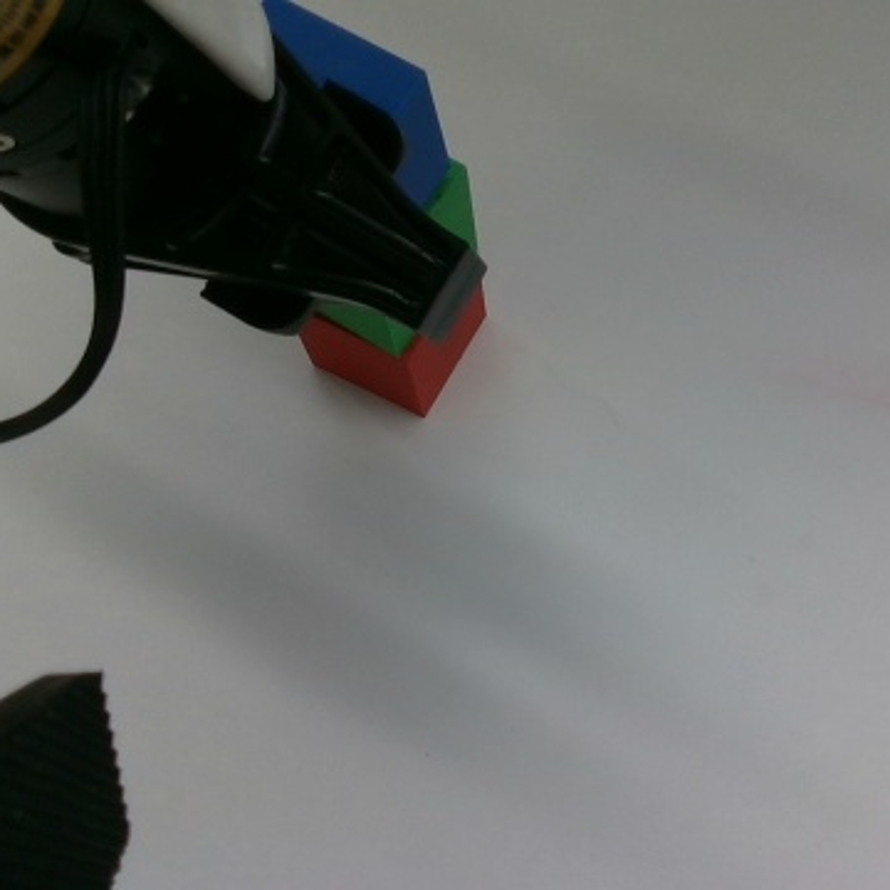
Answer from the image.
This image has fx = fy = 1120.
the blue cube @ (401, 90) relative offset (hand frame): Left: 4.6 cm; up: 5.5 cm; forward: 21.1 cm.
